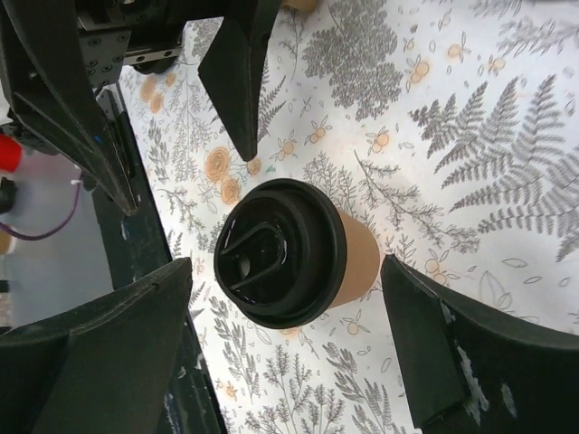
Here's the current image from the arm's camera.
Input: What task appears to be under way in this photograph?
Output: The gripper appears to be positioned to grasp or release a tan, cup-like object with a black top.
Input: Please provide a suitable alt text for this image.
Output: A wrist-camera view shows dark gripper parts around a tan, black-topped container on a botanical-patterned surface.
Input: 100 millimetres of clearance, enough for the cup located at x=289, y=253? True or false?
Output: true
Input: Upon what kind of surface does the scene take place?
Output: A white surface printed with ferns and flowers
